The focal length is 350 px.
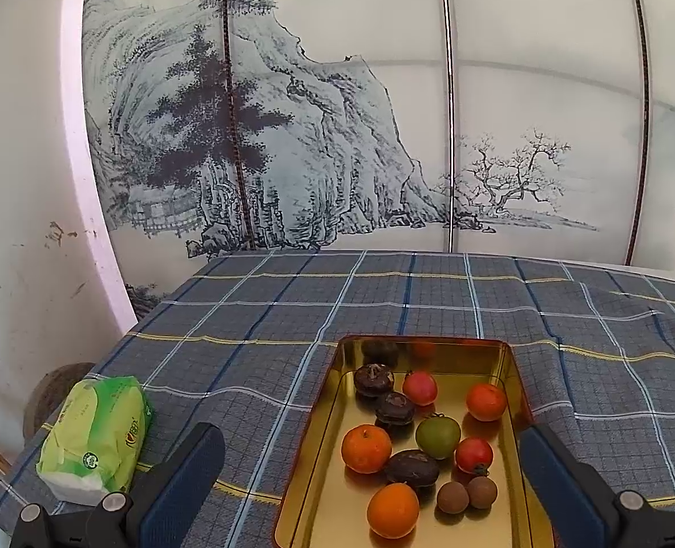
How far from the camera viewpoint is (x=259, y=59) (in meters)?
0.691

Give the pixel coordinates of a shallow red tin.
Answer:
(540, 519)

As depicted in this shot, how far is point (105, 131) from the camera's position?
786 mm

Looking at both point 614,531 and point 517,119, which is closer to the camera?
point 614,531

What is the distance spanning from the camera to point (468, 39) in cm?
62.0

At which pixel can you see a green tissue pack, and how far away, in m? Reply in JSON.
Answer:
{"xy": [95, 442], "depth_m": 0.234}

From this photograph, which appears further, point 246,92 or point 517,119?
point 246,92

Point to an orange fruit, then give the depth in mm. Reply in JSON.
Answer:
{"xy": [393, 509], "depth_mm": 191}

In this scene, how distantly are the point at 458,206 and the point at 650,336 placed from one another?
0.520 m

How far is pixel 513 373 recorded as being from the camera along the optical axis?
11.31 inches

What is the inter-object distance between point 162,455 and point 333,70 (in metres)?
0.768

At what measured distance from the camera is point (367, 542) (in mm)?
197

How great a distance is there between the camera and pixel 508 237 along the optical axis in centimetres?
77.6

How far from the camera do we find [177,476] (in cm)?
7.3

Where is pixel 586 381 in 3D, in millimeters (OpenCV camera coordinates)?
(282, 114, 312)

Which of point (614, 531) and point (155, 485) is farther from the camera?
point (155, 485)

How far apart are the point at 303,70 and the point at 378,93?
6.91 inches

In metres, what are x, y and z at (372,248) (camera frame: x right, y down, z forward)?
(0.086, -0.063, 0.860)

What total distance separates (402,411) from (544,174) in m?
0.685

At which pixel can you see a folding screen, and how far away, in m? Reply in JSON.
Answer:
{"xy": [318, 137], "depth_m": 0.764}

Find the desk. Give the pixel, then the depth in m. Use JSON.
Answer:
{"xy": [272, 303], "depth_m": 0.562}

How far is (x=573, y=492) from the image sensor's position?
5.9cm
